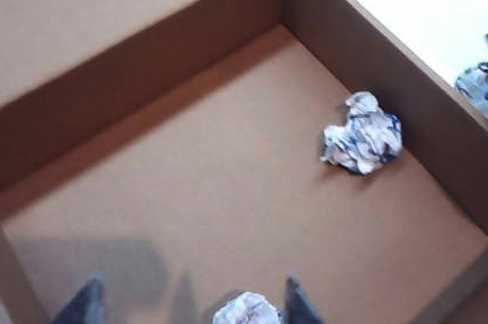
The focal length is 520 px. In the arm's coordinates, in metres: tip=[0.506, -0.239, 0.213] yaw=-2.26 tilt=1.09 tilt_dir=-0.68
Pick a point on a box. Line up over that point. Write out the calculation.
Box: at (113, 58)
Spot straight below the gripper: below the image
Gap right in the image ≈ -0.055 m
Gap up in the image ≈ 0.127 m
Image right, in the arm's axes = (cos(yaw), sin(yaw)) = (cos(-2.26), sin(-2.26)) = (-0.636, -0.772)
Image up, in the arm's axes = (-sin(yaw), cos(yaw)) = (0.772, -0.636)
Move = gap right × image right + gap up × image up = -0.055 × (-0.636, -0.772) + 0.127 × (0.772, -0.636) = (0.133, -0.038) m
Goal = tip + move = (0.506, -0.239) + (0.133, -0.038) = (0.639, -0.277) m
Length of the move = √(0.133² + (-0.038)²) = 0.138 m
Lined up already (within 0.02 m)? 0.138 ≥ 0.02, so no
